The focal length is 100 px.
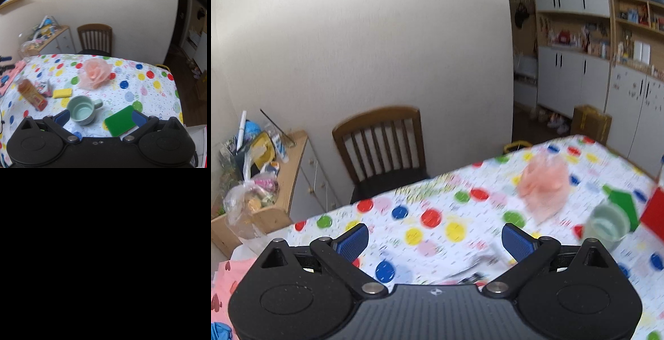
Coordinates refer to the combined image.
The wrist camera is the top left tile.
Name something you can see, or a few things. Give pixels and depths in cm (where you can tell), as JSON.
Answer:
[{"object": "small pink wrapper", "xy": [45, 89], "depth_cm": 38.0}, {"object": "polka-dot tablecloth", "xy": [148, 90], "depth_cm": 37.5}, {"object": "green card", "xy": [120, 121], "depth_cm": 28.3}, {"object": "mint mug", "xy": [81, 109], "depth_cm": 33.2}, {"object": "wooden chair", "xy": [95, 38], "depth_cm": 108.5}, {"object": "peach mesh bath pouf", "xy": [96, 72]}]

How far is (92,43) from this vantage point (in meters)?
1.137

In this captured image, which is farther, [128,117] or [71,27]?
[71,27]

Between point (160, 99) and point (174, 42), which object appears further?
point (174, 42)

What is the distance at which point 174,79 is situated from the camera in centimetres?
130.6

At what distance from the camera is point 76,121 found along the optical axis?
25.8 cm

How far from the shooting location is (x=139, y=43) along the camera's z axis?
3.297 feet

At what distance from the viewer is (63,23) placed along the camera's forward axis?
0.969m

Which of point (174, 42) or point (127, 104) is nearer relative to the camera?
point (127, 104)

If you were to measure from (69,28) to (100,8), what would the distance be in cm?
48.9

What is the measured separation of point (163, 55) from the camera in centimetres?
103.1

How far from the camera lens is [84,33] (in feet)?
3.419

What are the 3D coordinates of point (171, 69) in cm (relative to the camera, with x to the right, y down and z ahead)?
(135.5, -35.8, 146.0)

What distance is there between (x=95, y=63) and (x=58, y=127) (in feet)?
1.077

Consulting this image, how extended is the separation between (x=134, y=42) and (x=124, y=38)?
13.6 cm

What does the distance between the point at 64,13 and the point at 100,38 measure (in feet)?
1.923

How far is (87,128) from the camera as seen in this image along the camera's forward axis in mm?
306

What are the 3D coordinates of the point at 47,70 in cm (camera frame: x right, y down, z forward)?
(-32.8, -10.9, 51.8)
